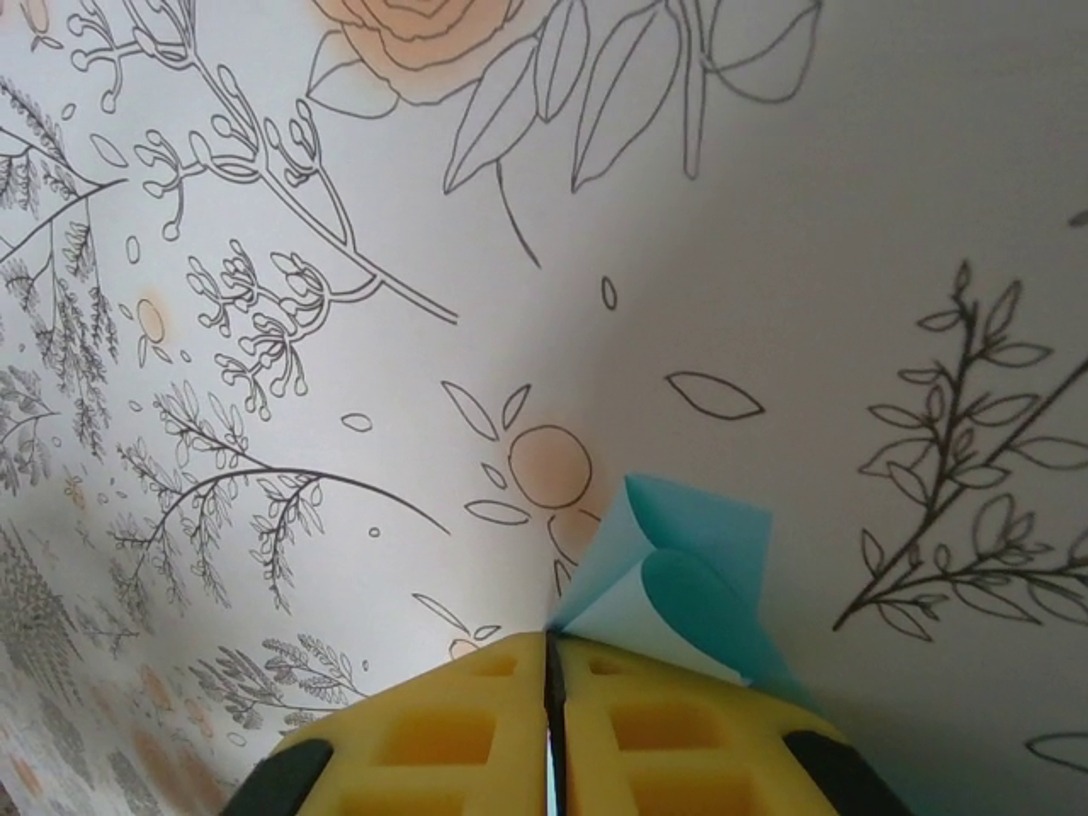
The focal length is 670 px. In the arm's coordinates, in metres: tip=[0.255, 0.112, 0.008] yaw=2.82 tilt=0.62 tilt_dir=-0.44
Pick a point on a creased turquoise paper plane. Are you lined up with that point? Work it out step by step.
Creased turquoise paper plane: pixel (667, 585)
Where the gripper would land if lowered straight down: (559, 658)
Gap right in the picture ~ 0.016 m
Gap up in the picture ~ 0.021 m
Picture right, in the arm's axes = (cos(yaw), sin(yaw)) = (cos(2.82), sin(2.82)) = (-0.949, 0.316)
Picture up, in the arm's axes = (-sin(yaw), cos(yaw)) = (-0.316, -0.949)
Move = gap right * picture right + gap up * picture up = 0.016 * (-0.949, 0.316) + 0.021 * (-0.316, -0.949) = (-0.022, -0.015) m
Target = tip + move = (0.255, 0.112) + (-0.022, -0.015) = (0.233, 0.097) m
Distance to move = sqrt((-0.022)**2 + (-0.015)**2) = 0.027 m
Lined up (within 0.02 m)? 0.027 >= 0.02, so no
